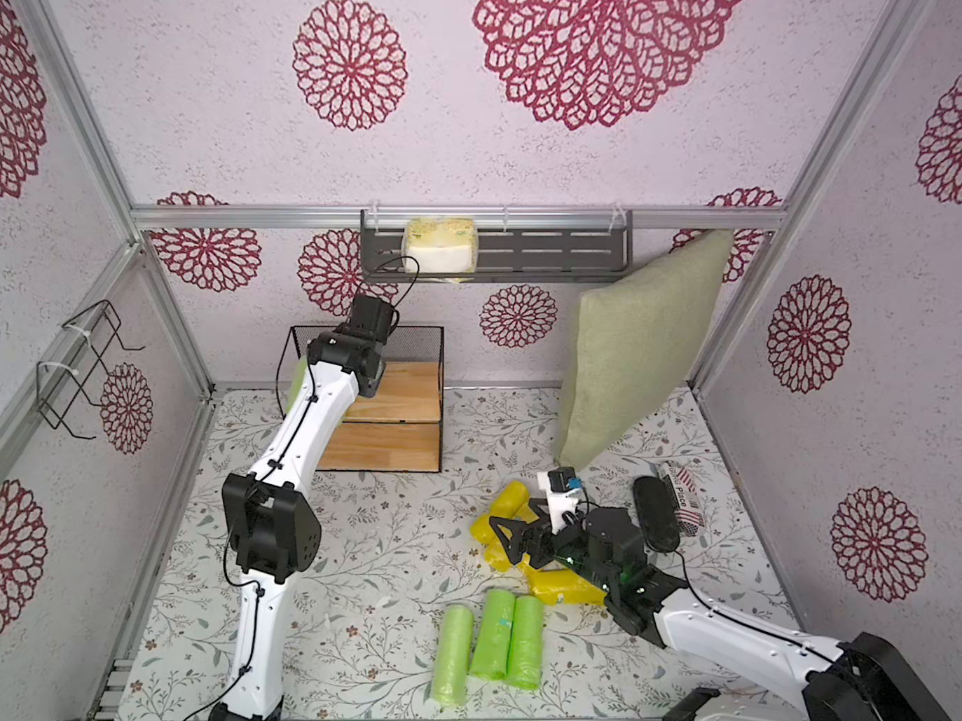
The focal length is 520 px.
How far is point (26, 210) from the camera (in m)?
0.723
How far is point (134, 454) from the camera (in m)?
0.996
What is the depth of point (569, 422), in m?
1.002
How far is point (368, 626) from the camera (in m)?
0.878
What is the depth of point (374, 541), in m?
0.982
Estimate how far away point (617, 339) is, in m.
0.852
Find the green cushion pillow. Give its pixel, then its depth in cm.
(639, 331), 85.9 cm
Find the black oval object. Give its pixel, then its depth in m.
(660, 492), 1.033 m
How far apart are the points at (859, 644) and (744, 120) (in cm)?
80.2
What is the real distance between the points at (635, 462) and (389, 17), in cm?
89.1
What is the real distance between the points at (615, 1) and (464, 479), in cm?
79.9
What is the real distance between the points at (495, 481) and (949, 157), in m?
0.808
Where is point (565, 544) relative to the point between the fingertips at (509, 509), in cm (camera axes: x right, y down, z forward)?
6.3, 3.5, -10.6
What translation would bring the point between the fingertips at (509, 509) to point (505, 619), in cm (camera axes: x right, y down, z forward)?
-0.5, 18.0, 0.6
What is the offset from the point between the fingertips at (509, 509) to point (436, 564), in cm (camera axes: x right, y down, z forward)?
-11.5, 11.7, 11.4
